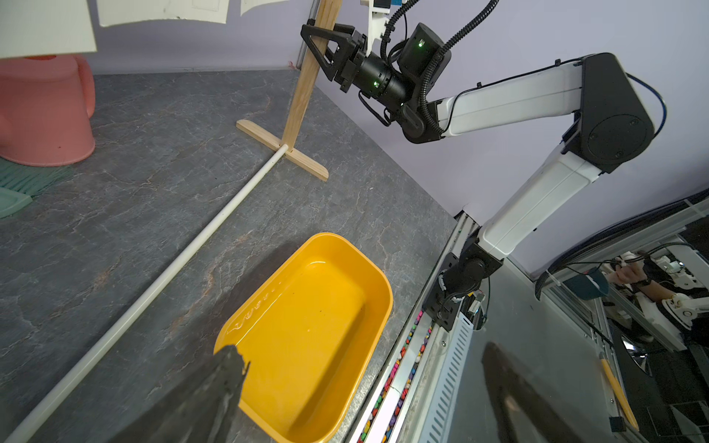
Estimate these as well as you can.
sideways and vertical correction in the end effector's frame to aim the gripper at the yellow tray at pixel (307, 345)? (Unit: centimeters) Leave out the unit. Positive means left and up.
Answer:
+7.2, -22.7
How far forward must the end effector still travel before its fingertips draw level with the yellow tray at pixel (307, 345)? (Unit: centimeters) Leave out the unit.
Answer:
18.0
